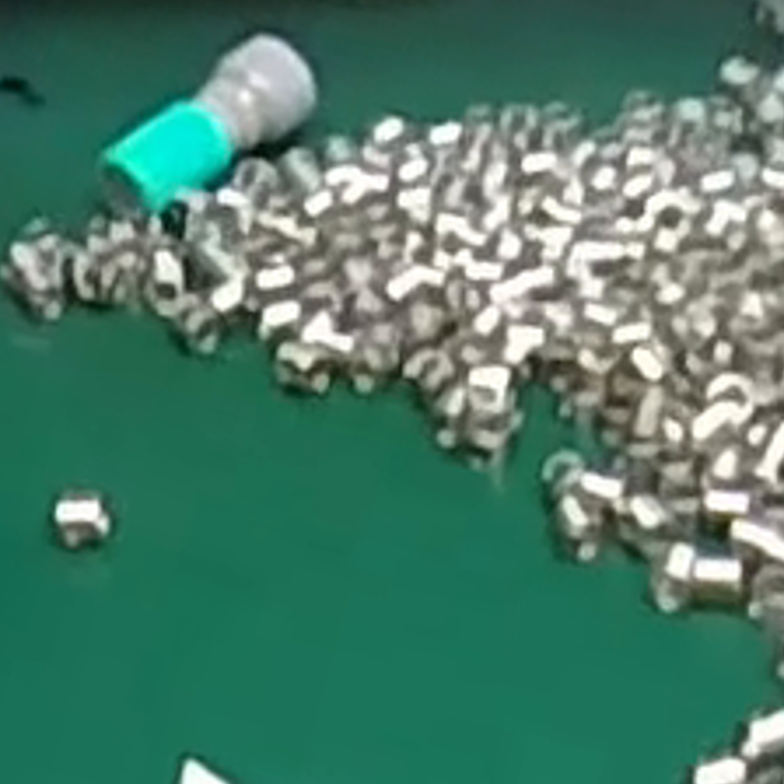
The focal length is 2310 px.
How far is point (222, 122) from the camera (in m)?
0.587
